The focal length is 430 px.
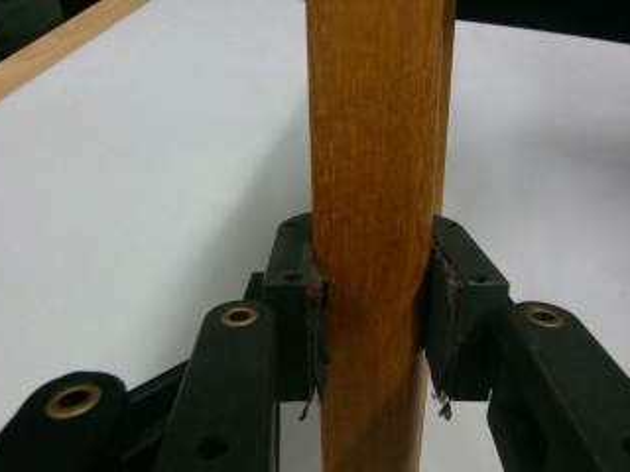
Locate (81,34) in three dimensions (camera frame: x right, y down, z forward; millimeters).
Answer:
(-255, -220, 471)

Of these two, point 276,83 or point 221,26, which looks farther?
point 221,26

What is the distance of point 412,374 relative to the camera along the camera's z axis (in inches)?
3.57

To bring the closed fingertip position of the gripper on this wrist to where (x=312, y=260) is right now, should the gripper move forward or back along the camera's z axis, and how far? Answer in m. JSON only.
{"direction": "back", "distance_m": 0.027}

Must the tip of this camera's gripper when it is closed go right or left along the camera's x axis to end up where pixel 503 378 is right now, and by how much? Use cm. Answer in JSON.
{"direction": "right", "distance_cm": 2.0}

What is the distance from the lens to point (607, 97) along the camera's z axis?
1.117 ft

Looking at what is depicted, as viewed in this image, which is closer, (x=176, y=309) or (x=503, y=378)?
(x=503, y=378)

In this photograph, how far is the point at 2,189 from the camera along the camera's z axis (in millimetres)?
287

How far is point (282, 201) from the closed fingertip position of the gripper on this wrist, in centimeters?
16.7

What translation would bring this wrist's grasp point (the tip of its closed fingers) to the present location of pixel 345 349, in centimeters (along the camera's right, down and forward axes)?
(-0.6, 1.6, -2.5)

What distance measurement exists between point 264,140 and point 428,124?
0.824 ft

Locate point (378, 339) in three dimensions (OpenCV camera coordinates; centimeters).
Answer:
(1.3, 2.1, 8.7)

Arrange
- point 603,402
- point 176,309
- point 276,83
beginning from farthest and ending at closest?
point 276,83
point 176,309
point 603,402

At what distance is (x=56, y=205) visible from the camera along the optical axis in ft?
0.905

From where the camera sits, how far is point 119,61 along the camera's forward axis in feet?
1.288

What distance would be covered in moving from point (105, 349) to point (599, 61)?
45.1 centimetres

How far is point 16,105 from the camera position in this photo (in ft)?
1.150

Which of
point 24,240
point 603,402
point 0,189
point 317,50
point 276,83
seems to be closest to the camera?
point 603,402

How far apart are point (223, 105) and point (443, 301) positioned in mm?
304

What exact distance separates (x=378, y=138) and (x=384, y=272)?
0.026 metres

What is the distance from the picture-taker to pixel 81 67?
15.23 inches

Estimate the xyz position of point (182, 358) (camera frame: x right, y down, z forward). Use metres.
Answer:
(-0.064, 0.059, 0.207)

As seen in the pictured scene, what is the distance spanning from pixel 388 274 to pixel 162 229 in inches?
8.18

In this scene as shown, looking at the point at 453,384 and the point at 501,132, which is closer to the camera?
the point at 453,384

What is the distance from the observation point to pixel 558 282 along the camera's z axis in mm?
229

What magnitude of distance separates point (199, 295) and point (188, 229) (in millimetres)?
50

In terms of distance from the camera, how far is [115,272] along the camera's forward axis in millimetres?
241
